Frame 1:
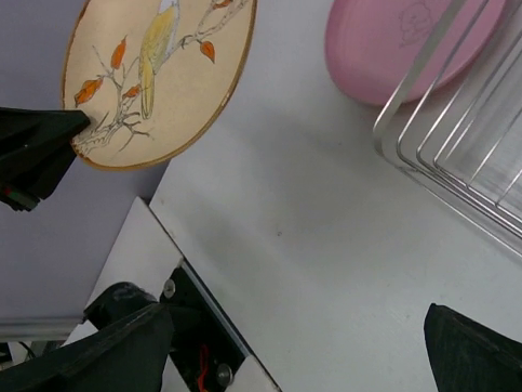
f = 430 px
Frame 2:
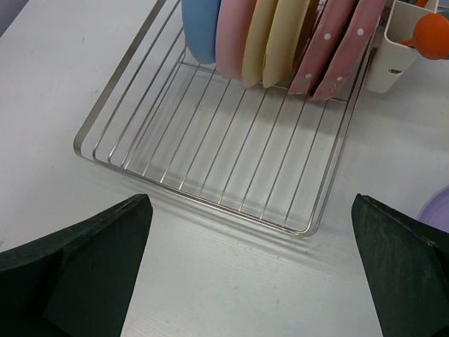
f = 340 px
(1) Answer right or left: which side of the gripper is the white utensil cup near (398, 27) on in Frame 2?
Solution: right
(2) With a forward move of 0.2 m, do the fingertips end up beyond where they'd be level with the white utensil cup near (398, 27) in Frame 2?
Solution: no
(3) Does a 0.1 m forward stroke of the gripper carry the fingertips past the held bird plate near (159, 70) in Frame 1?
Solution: no
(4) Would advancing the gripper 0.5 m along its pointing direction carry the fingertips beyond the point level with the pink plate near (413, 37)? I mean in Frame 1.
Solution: yes
